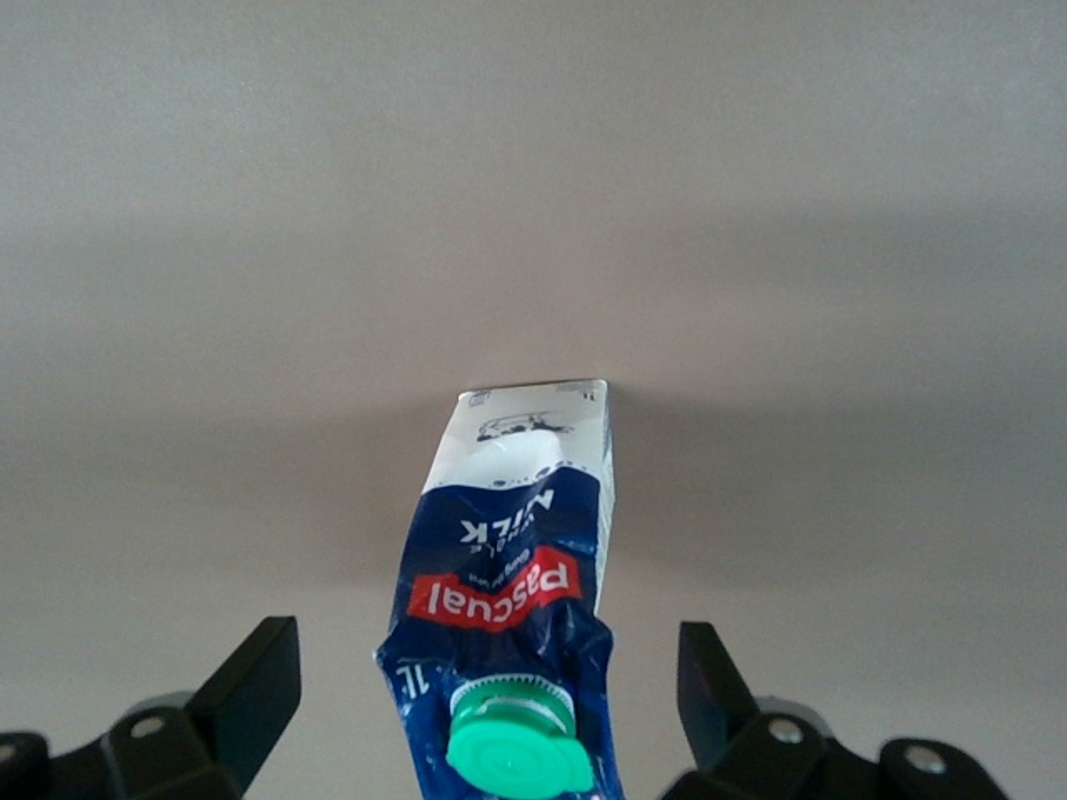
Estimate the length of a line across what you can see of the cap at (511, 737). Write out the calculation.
Actual span: about 3.0 cm
Edges: (449, 737), (576, 737)
Span in pixels = 576 - 449 = 127 px
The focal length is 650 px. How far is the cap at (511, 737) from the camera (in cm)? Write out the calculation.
Distance = focal length * actual span / span in pixels = 650 * 3.0 / 127 = 15.4 cm
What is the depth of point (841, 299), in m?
0.299
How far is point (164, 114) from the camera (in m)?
0.286
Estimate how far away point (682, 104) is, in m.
0.273
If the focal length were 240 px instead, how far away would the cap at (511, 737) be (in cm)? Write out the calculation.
Distance = focal length * actual span / span in pixels = 240 * 3.0 / 127 = 5.7 cm
